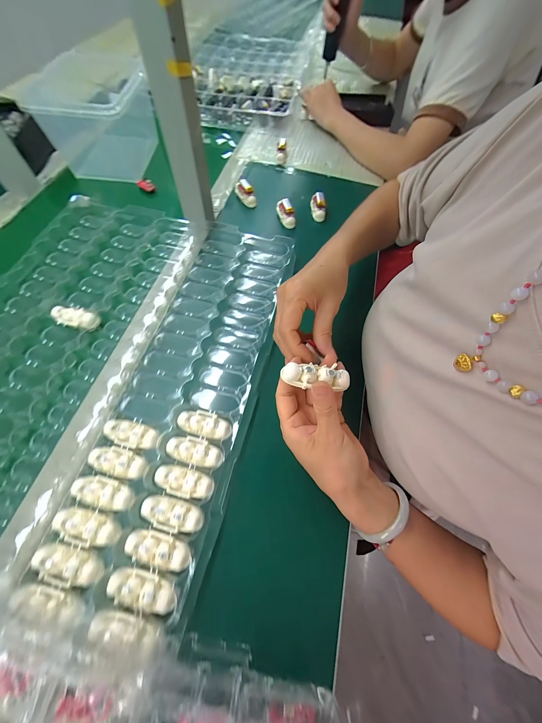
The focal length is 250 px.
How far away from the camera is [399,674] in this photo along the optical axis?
2.486 feet

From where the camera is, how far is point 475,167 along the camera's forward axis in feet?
0.646

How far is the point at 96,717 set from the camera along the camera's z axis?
17.0 cm

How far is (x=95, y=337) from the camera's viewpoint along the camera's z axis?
1.126 feet

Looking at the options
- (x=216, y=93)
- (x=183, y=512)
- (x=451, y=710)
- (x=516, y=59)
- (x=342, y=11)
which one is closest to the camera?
(x=183, y=512)

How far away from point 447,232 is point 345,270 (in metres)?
0.090

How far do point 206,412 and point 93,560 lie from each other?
0.168 meters

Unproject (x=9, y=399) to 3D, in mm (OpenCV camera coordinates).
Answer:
(-334, 48, 322)

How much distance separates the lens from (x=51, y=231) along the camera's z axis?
400mm

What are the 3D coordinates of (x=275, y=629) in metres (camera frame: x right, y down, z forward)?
(0.004, 0.235, 0.221)

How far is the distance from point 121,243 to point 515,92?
789mm

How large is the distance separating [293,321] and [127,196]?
22.31 inches

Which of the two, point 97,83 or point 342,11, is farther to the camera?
point 97,83

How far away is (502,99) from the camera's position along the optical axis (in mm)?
491

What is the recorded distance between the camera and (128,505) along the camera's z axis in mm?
261

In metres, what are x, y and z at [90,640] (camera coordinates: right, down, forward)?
(-0.149, 0.231, 0.209)

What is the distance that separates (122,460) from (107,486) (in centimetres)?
2.7

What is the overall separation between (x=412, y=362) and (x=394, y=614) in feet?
3.717

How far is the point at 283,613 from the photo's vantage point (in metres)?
0.231

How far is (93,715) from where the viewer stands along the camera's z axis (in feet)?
0.559

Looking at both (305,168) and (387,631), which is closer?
(305,168)

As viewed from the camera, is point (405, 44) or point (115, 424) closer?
point (115, 424)

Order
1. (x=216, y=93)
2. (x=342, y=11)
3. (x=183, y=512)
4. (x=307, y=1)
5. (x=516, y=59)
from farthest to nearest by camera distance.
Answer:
(x=307, y=1) > (x=216, y=93) > (x=342, y=11) > (x=516, y=59) > (x=183, y=512)
